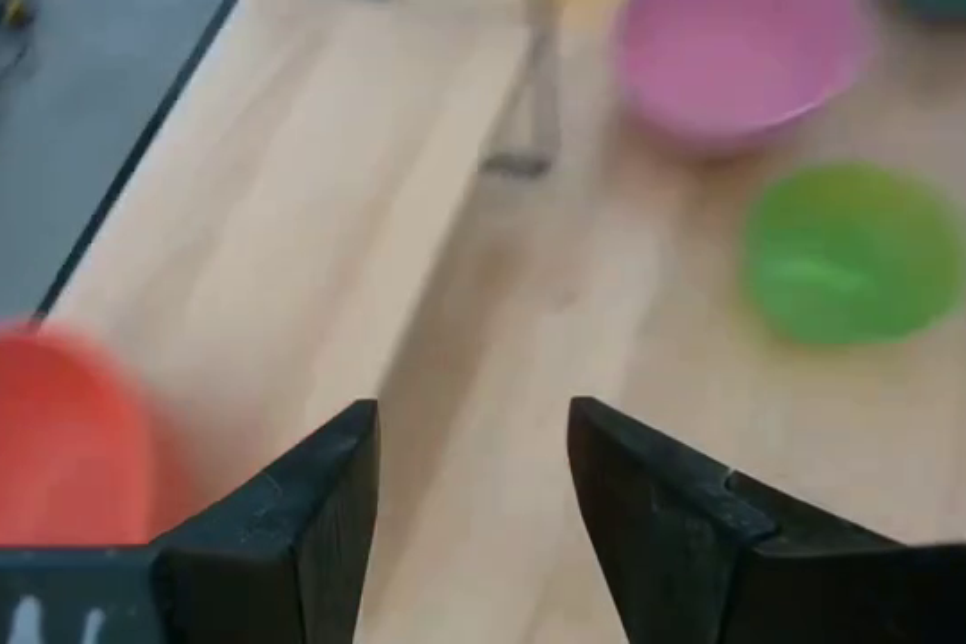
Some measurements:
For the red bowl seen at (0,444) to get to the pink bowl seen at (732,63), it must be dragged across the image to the right.
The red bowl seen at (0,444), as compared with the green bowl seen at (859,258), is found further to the left in the image.
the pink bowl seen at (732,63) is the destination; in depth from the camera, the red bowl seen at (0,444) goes farther
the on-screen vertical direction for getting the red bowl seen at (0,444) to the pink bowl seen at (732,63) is up
